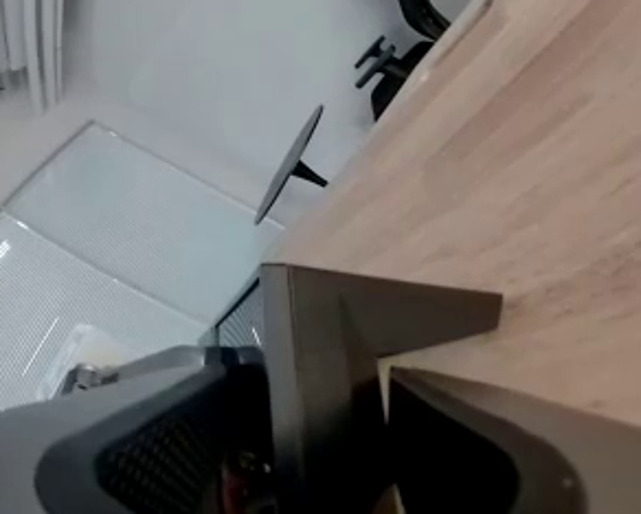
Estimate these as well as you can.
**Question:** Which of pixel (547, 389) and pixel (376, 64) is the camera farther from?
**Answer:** Pixel (376, 64)

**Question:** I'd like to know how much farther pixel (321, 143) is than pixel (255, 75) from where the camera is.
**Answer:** Roughly 0.34 m

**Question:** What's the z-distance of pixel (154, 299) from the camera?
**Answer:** Roughly 2.18 m

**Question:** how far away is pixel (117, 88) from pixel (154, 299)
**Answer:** Roughly 1.86 m

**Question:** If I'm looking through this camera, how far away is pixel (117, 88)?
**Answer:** Roughly 2.36 m

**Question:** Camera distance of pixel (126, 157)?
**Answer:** Roughly 2.40 m

